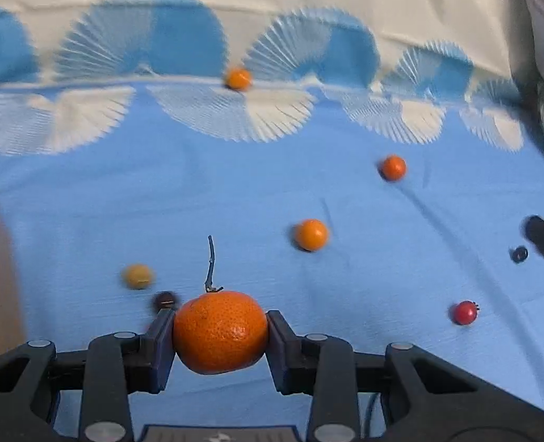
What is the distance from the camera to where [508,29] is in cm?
70.5

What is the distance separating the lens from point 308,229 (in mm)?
448

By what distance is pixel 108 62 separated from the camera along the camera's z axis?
0.516 meters

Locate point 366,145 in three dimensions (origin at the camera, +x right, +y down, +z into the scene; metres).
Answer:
(0.153, -0.119, 0.604)

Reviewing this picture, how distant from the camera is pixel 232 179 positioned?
49.4 cm

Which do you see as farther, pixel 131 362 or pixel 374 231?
pixel 374 231

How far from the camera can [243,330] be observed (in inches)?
4.84

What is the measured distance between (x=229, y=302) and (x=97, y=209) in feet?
1.137

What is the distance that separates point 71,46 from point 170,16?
0.154 meters

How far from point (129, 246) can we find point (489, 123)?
79.2cm

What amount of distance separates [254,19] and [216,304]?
1.806ft

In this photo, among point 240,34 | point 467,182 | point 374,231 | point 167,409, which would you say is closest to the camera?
point 167,409

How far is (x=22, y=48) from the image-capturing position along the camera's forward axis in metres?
0.441

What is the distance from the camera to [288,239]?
1.507 ft

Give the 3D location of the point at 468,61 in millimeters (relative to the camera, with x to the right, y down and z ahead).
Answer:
(442, -347, 732)

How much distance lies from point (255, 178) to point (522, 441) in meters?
0.467

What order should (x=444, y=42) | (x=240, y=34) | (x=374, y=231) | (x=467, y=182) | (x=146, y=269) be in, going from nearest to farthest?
1. (x=146, y=269)
2. (x=374, y=231)
3. (x=240, y=34)
4. (x=467, y=182)
5. (x=444, y=42)

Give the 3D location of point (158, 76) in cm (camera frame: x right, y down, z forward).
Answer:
(-17.4, -22.8, 56.5)

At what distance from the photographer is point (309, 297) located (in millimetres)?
419

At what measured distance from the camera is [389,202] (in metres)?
0.539

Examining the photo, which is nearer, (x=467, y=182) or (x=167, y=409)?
(x=167, y=409)

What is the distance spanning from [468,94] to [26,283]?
36.75 inches

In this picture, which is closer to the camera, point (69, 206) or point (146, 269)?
point (146, 269)
